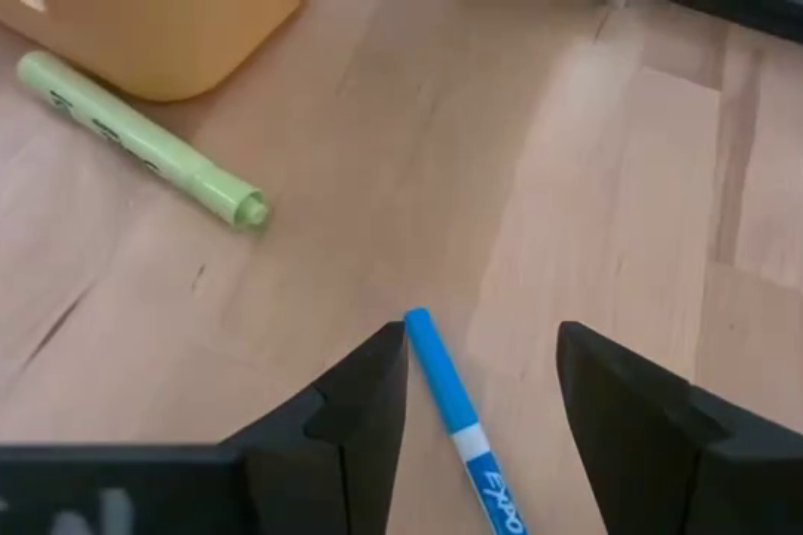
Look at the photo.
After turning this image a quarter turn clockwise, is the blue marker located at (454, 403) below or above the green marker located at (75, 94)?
Below.
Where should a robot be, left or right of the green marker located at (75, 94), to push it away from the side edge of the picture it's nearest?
Left.
